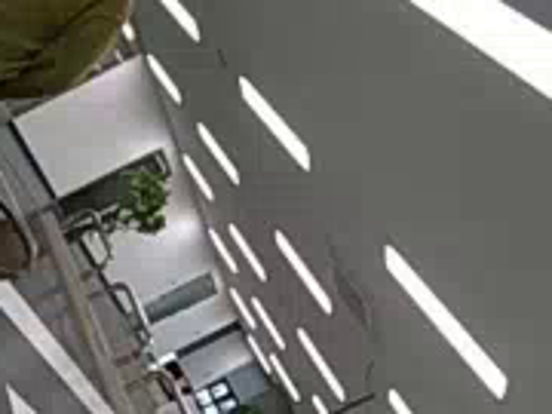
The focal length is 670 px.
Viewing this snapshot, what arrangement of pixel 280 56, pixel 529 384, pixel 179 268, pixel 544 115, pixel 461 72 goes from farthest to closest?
1. pixel 179 268
2. pixel 280 56
3. pixel 529 384
4. pixel 461 72
5. pixel 544 115

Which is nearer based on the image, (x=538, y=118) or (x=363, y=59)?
(x=538, y=118)

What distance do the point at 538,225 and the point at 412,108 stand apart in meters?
1.00

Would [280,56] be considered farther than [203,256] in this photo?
No

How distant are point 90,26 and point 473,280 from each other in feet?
9.99

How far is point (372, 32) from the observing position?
4.08 m

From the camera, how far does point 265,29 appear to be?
18.181ft

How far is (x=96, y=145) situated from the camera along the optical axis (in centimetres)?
805.0

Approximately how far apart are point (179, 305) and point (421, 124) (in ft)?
17.85

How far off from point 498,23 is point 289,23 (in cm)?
237.6

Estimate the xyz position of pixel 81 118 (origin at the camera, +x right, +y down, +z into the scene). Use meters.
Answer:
(-2.375, -1.091, 7.878)

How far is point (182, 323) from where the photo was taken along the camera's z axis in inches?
342.14

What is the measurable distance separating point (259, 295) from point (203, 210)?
52.26 inches

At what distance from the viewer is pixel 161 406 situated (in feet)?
26.70

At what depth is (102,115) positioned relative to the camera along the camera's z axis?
8.06m

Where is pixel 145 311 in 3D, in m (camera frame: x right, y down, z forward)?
(-1.723, 1.368, 8.554)

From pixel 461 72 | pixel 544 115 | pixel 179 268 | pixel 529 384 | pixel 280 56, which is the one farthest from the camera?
pixel 179 268

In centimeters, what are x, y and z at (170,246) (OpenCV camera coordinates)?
(-141.6, 52.4, 868.8)

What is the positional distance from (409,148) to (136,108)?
4.80 m

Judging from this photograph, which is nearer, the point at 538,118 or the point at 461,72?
the point at 538,118

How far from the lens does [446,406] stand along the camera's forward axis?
228.17 inches

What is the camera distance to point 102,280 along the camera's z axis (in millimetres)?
8170

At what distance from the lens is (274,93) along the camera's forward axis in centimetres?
599.9
